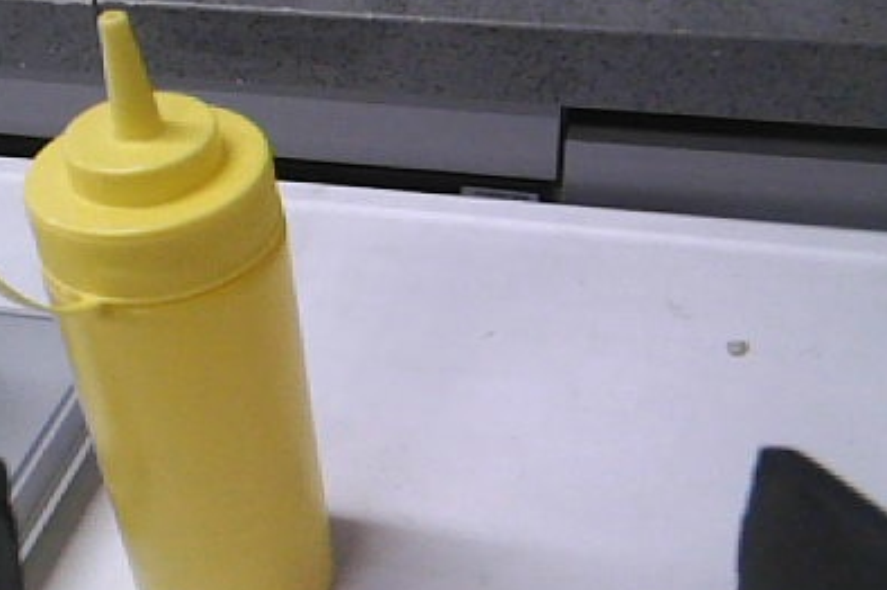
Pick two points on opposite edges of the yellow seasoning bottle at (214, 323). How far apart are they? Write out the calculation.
True size ≈ 5.9 cm
Opposite edges: (72, 359), (295, 304)
Size in the image = √((295 - 72)² + (359 - 304)²) = 230 px
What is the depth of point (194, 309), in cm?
26.9
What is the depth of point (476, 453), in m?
0.406
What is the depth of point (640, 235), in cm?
51.2
